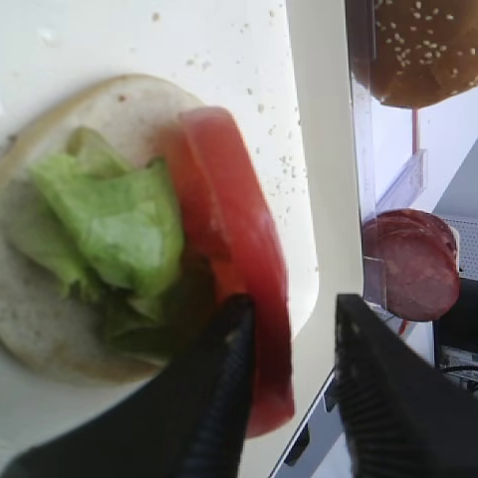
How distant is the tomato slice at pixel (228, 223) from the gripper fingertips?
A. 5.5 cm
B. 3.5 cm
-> B. 3.5 cm
